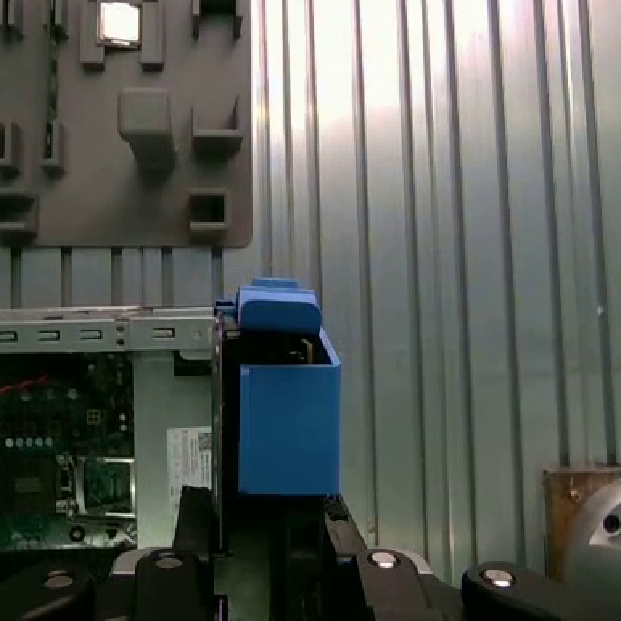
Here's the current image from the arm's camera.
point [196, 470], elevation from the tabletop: 0.16m
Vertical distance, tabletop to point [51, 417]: 0.02m
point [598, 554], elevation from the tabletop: 0.04m
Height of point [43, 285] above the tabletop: 0.00m
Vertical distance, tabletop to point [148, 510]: 0.16m
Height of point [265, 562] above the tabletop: 0.37m
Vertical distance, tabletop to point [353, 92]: 0.00m
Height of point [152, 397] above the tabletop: 0.16m
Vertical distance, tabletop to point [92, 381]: 0.02m
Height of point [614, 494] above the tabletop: 0.02m
